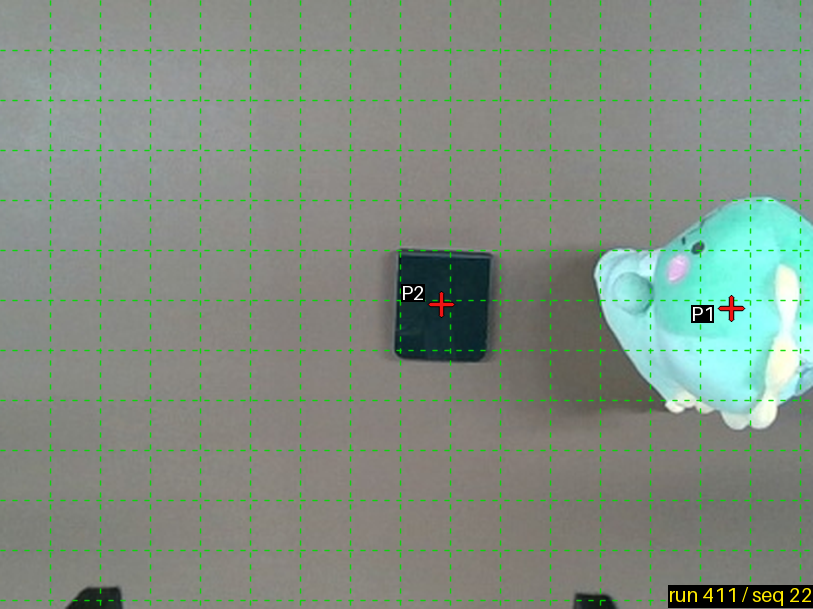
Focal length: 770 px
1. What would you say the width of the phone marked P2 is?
7.3cm wide.
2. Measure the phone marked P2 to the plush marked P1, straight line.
Around 23.1cm.
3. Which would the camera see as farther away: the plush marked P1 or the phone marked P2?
The farther one is the phone.
